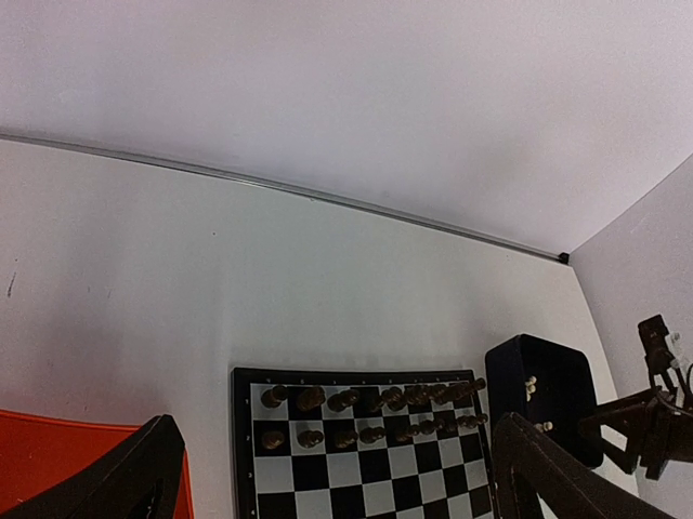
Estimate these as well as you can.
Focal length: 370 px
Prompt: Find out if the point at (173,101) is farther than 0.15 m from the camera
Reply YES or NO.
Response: YES.

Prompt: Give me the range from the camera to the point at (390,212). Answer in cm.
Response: About 55.3 cm.

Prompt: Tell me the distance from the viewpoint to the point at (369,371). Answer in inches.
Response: About 14.7 in.

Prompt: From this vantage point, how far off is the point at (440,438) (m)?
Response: About 0.342 m.

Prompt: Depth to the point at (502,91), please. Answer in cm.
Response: About 39.1 cm.

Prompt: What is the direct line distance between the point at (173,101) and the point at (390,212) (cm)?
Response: About 34.3 cm.

